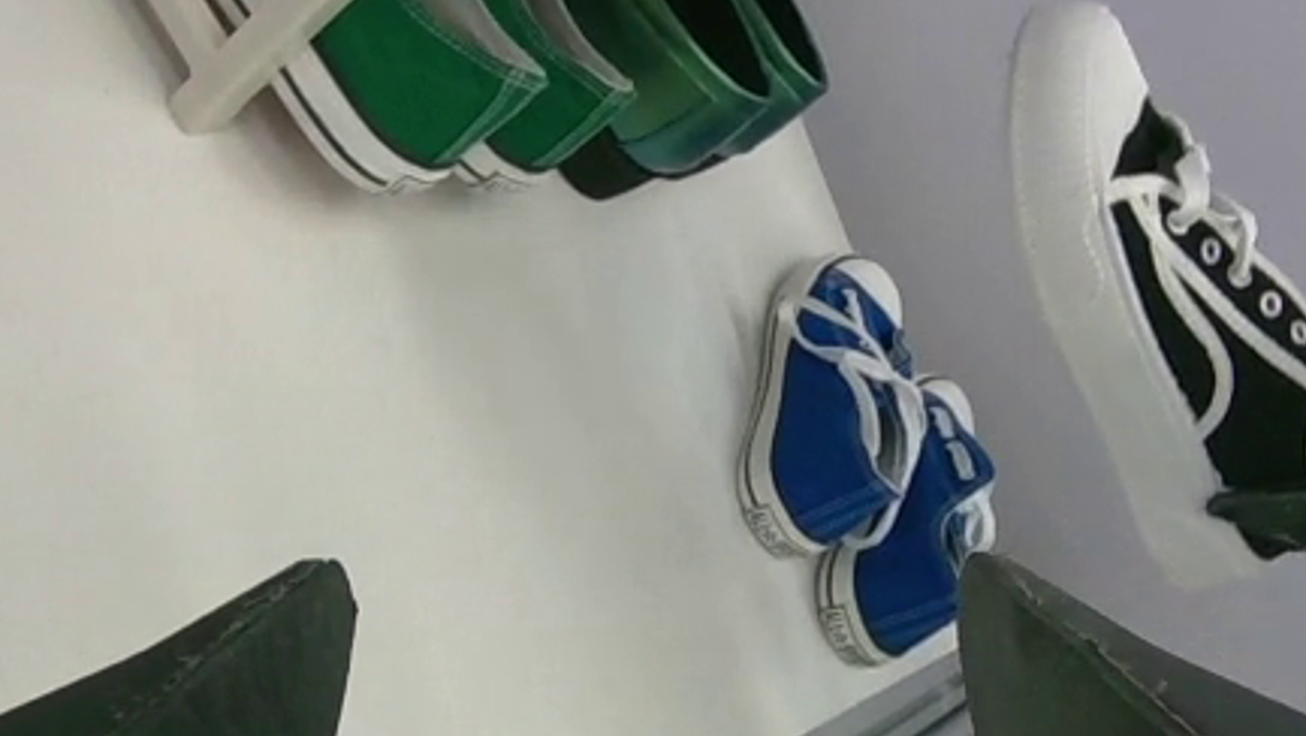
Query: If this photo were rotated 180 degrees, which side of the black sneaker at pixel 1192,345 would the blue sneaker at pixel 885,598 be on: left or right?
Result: right
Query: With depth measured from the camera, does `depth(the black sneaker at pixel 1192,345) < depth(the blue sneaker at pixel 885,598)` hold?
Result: yes
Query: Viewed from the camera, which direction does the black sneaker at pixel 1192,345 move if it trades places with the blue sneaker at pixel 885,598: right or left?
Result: left
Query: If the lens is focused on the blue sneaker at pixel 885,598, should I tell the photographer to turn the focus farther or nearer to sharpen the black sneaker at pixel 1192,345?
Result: nearer
